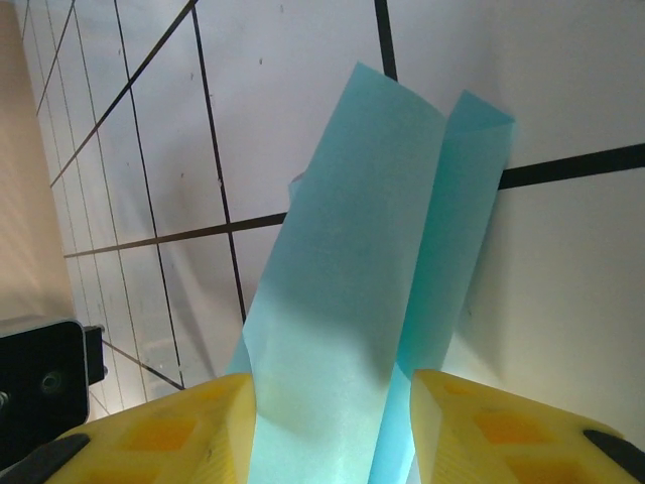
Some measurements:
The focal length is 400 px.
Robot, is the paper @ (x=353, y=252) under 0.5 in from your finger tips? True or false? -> false
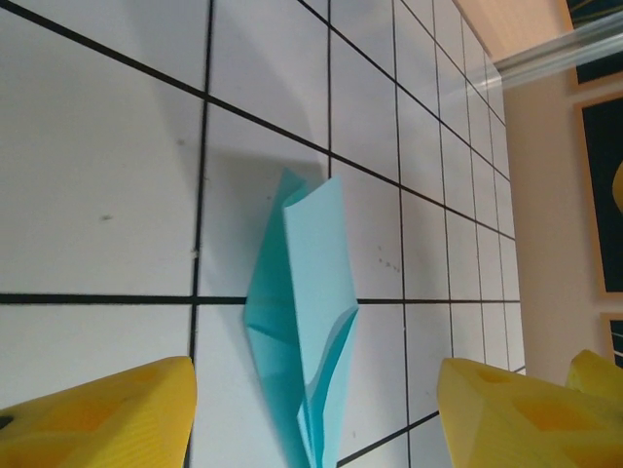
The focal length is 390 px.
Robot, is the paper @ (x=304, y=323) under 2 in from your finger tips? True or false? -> false
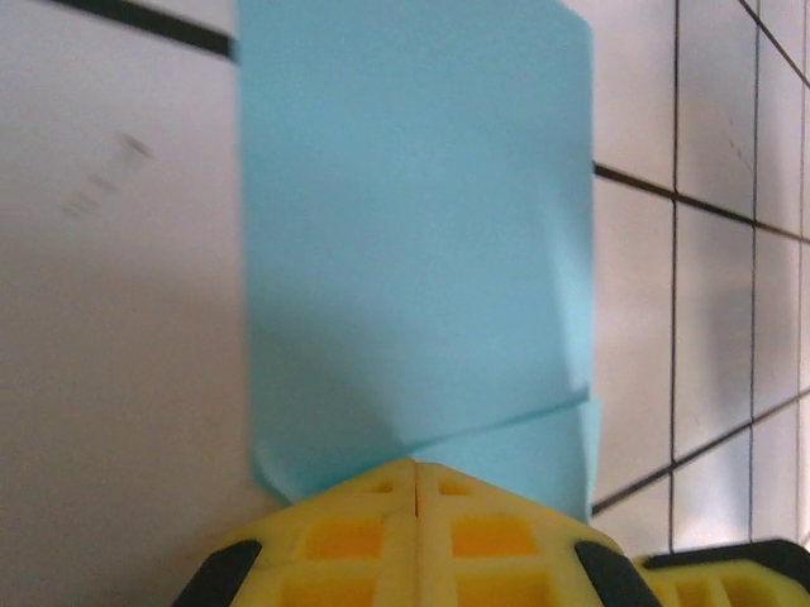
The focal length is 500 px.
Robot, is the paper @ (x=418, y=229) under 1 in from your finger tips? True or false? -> false
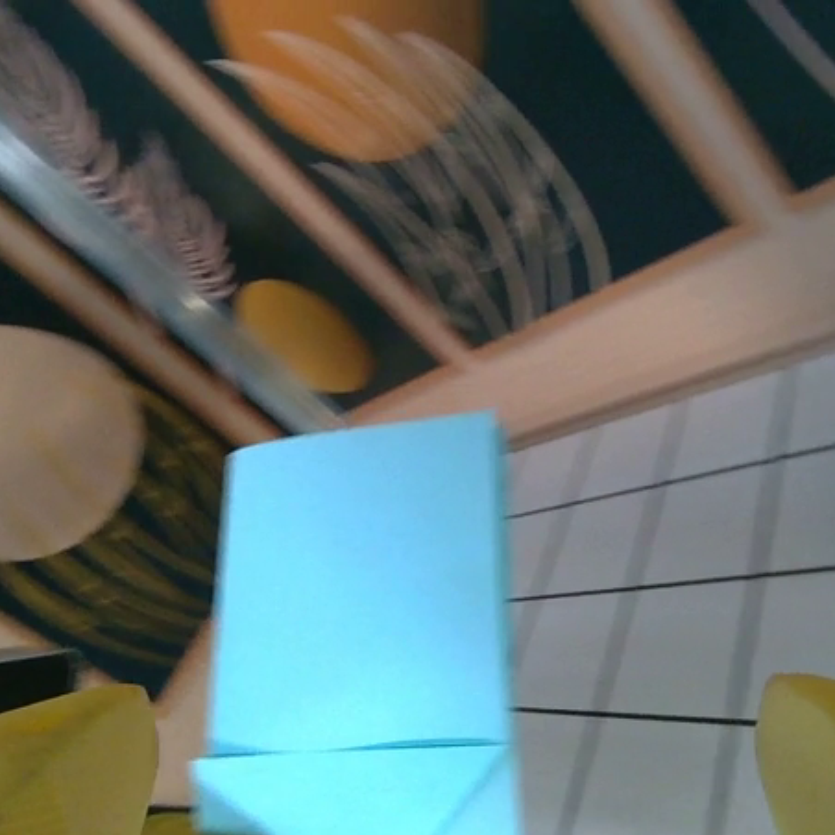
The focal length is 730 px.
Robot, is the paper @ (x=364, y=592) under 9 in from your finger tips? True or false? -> true
